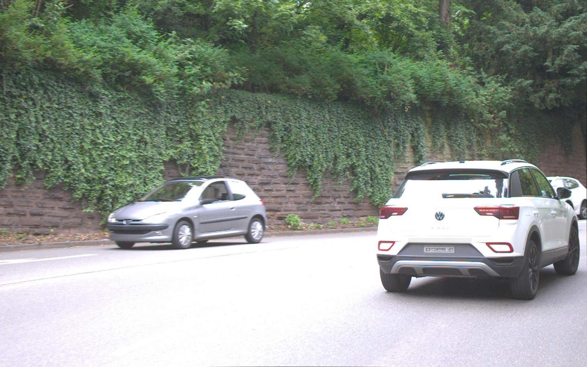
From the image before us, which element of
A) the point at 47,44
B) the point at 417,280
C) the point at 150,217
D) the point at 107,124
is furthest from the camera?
the point at 107,124

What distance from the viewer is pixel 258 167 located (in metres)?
28.1

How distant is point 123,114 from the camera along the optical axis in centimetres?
2437

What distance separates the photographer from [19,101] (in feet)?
72.0

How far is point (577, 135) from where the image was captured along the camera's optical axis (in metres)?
40.5

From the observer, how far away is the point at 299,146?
29004 mm

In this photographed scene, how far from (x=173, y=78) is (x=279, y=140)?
4519 mm

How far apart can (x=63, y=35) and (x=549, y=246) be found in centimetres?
1376

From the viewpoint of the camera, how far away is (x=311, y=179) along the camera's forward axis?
29428 mm

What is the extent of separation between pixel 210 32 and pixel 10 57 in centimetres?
781

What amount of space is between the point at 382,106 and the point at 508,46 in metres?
10.0

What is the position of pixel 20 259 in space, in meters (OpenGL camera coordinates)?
(-4.52, -1.32, -17.46)

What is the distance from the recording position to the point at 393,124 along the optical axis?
32.2 metres

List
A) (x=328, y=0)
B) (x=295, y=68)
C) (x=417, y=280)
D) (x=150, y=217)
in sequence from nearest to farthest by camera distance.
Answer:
(x=417, y=280) → (x=150, y=217) → (x=328, y=0) → (x=295, y=68)

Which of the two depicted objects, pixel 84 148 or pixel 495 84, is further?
pixel 495 84

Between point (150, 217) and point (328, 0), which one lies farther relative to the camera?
point (328, 0)

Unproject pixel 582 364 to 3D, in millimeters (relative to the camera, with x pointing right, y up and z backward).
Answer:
(2344, -1471, -8426)

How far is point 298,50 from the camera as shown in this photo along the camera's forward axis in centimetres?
3426

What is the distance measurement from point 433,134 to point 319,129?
5.57 m

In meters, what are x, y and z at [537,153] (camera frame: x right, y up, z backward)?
(9.03, 0.98, -38.45)

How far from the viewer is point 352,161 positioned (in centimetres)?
3061

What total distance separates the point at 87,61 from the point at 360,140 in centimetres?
994

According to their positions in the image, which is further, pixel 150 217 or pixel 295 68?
pixel 295 68
